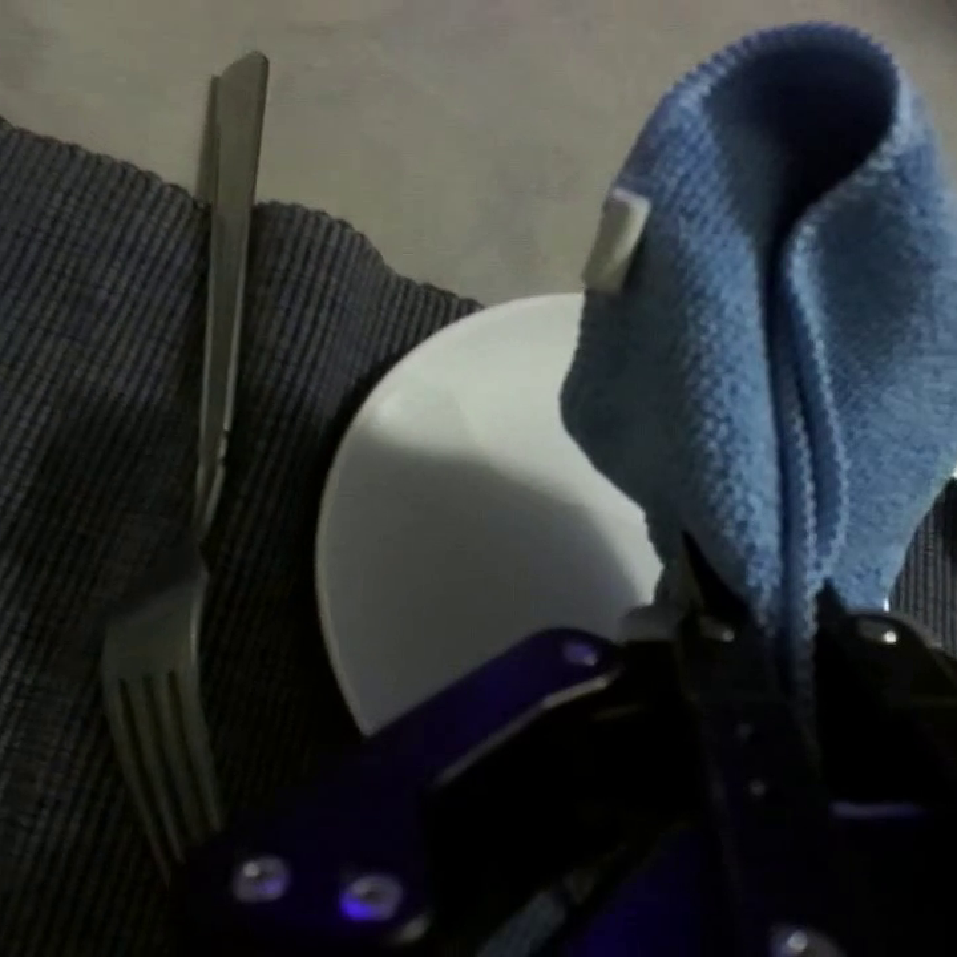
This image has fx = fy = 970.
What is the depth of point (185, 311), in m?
0.220
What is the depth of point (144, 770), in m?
0.185
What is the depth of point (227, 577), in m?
0.200
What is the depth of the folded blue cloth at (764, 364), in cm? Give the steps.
True size ~ 7.7 cm
Edges: (659, 555), (914, 94)
Size in pixels = sqrt((914 - 659)**2 + (555 - 94)**2) = 527 px
Distance from the camera = focal length * true size / size in pixels = 970 * 7.7 / 527 = 14.2 cm
